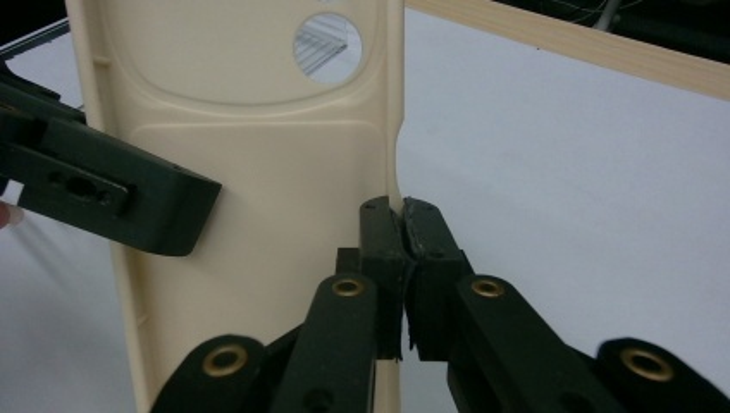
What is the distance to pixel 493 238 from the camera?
0.221m

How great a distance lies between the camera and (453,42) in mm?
340

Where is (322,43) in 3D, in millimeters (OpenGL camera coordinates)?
(-39, 151, -347)

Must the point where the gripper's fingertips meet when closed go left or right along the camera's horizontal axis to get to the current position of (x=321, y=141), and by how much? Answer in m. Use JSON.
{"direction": "left", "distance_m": 0.022}

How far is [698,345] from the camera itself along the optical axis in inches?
7.12

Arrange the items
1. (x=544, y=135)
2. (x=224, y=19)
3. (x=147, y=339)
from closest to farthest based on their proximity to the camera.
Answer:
(x=224, y=19), (x=147, y=339), (x=544, y=135)

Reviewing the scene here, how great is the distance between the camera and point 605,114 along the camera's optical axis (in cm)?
27.5

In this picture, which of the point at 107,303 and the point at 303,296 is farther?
the point at 107,303

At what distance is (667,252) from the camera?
0.210m

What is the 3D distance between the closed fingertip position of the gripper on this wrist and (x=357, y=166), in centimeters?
2.2

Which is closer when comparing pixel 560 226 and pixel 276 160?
pixel 276 160

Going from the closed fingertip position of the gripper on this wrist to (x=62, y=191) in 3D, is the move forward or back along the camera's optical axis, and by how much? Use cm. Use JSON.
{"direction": "back", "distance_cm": 2.7}

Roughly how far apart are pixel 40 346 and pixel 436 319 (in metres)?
0.228

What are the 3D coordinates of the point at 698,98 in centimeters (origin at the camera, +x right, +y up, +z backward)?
(25.0, 8.0, -27.8)

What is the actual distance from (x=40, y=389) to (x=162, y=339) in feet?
0.391

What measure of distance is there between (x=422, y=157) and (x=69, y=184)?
0.207m

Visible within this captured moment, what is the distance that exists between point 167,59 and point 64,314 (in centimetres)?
18.3

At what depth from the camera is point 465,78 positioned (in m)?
0.308

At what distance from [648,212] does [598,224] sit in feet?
0.109

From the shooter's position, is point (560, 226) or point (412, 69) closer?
point (560, 226)

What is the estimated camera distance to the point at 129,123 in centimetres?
10.2

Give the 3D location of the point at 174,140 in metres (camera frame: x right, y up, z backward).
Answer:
(-0.052, 0.018, -0.103)

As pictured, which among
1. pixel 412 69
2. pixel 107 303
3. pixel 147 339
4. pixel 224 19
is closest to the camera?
pixel 224 19

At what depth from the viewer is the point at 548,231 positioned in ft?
0.727

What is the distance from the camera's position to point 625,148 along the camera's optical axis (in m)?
0.255

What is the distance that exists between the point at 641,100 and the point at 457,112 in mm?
140

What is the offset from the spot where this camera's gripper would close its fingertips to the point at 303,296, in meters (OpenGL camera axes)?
(-0.029, -0.024, -0.011)
